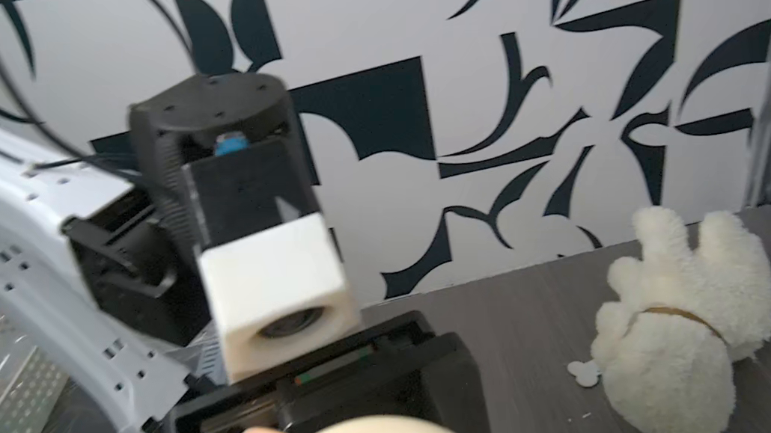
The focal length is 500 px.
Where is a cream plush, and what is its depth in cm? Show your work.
Location: (696, 310)
Endpoints: (629, 422), (738, 218)
Size in pixels = sqrt((738 - 629)**2 + (422 - 218)**2) = 231 px
Physical size ~ 23.4 cm
Depth = focal length * physical size / size in pixels = 500 * 23.4 / 231 = 50.6 cm
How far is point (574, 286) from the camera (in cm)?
67.0
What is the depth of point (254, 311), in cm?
10.9
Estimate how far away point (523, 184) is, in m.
0.738
